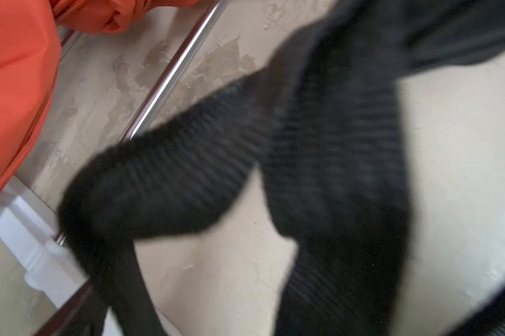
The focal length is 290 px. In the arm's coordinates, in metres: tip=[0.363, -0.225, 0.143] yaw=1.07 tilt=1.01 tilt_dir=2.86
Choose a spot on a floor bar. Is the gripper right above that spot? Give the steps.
Floor bar: at (180, 58)
Going straight down, the gripper lands at: (273, 298)
Gap right in the image: about -0.077 m
Gap up in the image: about 0.210 m
Image right, in the arm's axes = (cos(yaw), sin(yaw)) = (cos(1.07), sin(1.07)) = (0.480, 0.877)
Image up, in the arm's axes = (-sin(yaw), cos(yaw)) = (-0.877, 0.480)
Move = gap right * image right + gap up * image up = -0.077 * (0.480, 0.877) + 0.210 * (-0.877, 0.480) = (-0.221, 0.033) m
New position = tip + move = (0.363, -0.225) + (-0.221, 0.033) = (0.142, -0.192) m
Distance to move = sqrt((-0.221)^2 + 0.033^2) = 0.223 m
Lined up (within 0.02 m)? 0.223 >= 0.02, so no
